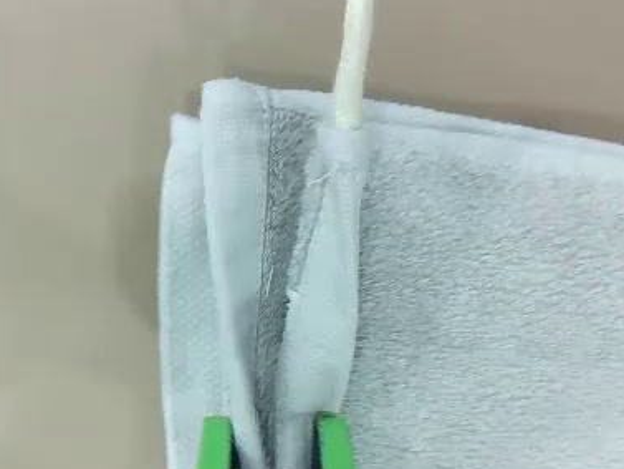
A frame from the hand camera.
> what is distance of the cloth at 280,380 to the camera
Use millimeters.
142 millimetres
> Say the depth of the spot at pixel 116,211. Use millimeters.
167 millimetres
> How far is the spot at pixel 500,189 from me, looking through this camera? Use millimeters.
164 millimetres
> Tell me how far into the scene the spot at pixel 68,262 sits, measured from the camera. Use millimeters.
170 millimetres
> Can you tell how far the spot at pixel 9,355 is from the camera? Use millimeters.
175 millimetres
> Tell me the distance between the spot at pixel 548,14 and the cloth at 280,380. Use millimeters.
127 millimetres
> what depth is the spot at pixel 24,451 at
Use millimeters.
181 millimetres
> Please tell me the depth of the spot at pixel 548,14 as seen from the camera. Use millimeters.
159 millimetres
